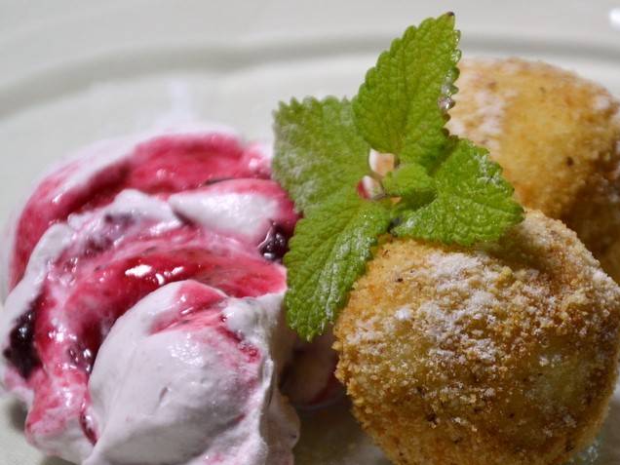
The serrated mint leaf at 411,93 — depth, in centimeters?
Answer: Roughly 25.8 cm from the viewpoint.
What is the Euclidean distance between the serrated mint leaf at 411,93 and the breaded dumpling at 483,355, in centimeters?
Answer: Straight line: 5.1 cm.
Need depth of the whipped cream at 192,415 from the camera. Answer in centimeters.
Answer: It's 23.6 cm away.
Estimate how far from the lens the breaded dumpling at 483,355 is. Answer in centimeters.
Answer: About 23.8 cm from the camera.
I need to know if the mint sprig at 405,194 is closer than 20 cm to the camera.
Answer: Nope.
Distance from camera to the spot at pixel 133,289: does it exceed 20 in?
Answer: Nope.
